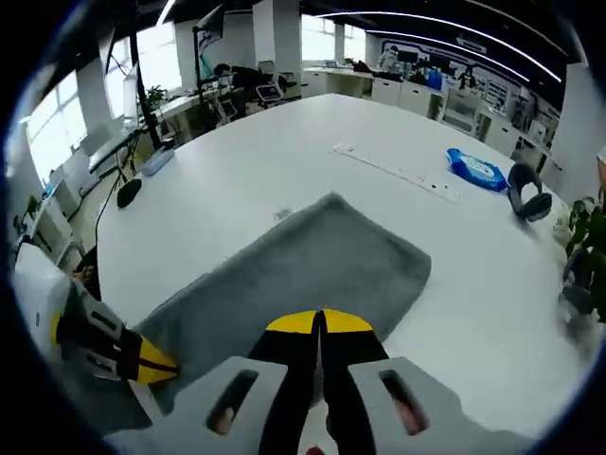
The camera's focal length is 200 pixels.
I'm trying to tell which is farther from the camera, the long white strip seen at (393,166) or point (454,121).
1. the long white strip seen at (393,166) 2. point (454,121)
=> 2.
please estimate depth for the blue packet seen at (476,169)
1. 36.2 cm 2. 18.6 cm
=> 1.
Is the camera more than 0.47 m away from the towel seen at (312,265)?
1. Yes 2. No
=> 2.
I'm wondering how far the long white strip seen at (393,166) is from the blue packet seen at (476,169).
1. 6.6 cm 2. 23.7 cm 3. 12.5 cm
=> 2.
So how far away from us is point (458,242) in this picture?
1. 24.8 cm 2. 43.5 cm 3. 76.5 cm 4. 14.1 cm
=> 1.
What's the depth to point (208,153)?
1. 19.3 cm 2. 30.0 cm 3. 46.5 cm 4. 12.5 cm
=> 3.
